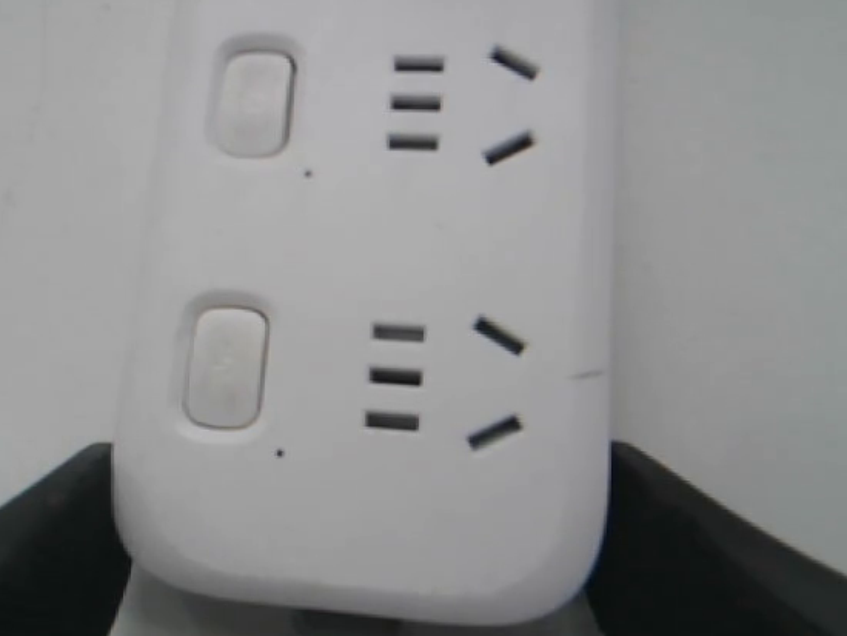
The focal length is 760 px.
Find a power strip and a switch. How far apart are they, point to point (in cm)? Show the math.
Power strip: at (362, 430), depth ≈ 10.4 cm
Switch: at (225, 381), depth ≈ 10.8 cm
Offset across the image ≈ 2.1 cm
Depth offset = 10.8 - 10.4 = 0.4 cm
Total distance = sqrt(offset across the image^2 + depth offset^2) = sqrt(2.1^2 + 0.4^2) = 2.1 cm
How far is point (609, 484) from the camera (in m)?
0.11
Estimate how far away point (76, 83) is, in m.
0.16
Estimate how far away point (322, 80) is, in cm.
11.9
